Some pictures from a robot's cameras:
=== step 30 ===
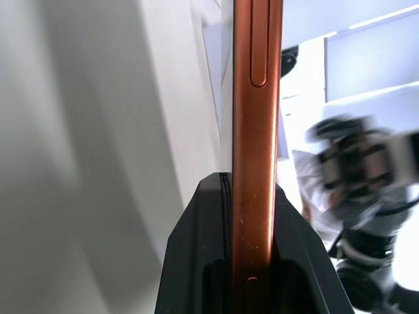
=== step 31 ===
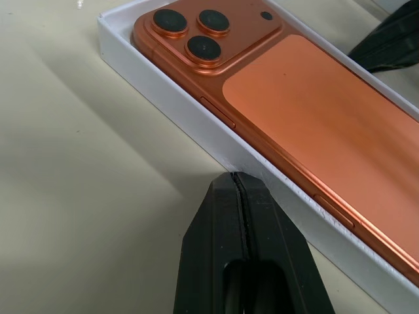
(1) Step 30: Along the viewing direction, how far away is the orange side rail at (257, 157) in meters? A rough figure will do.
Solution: Maybe 0.06 m.
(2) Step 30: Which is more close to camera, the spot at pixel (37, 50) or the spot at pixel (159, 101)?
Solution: Closer: the spot at pixel (37, 50)
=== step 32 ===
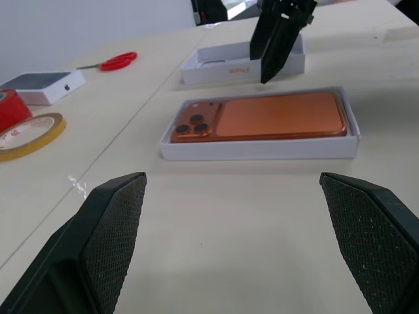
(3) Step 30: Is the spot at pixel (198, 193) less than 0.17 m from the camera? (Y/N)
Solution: Y.
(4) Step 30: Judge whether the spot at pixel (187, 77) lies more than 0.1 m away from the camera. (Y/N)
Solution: Y.
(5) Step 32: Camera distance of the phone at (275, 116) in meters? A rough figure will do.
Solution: I'd estimate 0.24 m.
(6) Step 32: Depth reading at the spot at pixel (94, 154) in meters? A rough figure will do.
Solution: About 0.30 m.
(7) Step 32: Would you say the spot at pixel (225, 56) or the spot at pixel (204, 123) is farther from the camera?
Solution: Farther: the spot at pixel (225, 56)
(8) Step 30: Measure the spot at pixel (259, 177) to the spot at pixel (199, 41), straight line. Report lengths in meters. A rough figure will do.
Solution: It's about 0.22 m.
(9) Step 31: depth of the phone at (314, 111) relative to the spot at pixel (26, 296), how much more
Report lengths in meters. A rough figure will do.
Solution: Estimated 0.03 m.
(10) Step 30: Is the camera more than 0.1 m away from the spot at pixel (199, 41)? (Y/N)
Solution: Y.
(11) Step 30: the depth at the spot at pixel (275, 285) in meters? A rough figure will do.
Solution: It's roughly 0.06 m from the lens.
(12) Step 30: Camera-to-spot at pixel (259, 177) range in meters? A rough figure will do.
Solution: About 0.06 m.
